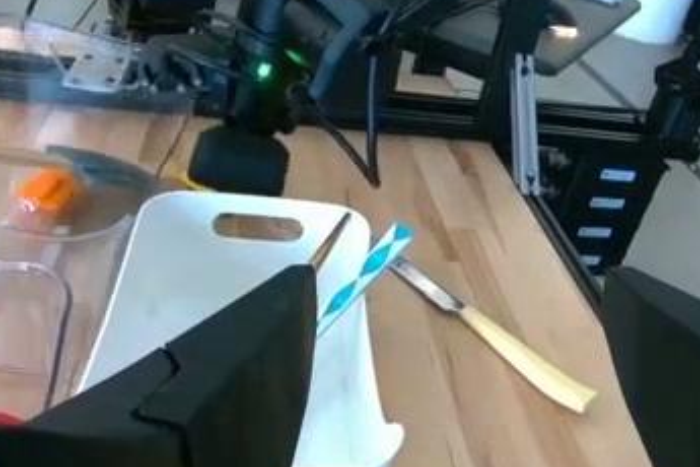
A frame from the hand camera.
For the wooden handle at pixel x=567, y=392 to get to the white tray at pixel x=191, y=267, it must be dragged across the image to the left.
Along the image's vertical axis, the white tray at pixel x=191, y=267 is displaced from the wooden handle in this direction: up.
